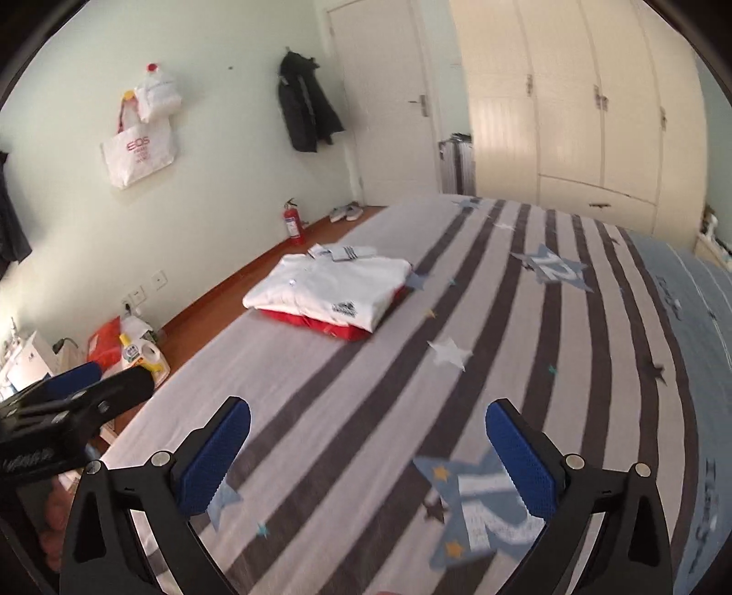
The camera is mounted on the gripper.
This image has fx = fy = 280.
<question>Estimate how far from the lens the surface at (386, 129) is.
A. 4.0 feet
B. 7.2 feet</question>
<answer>B. 7.2 feet</answer>
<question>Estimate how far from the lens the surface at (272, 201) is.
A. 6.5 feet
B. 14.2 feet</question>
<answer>A. 6.5 feet</answer>
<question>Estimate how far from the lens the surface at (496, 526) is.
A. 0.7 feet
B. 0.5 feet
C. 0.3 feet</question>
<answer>A. 0.7 feet</answer>
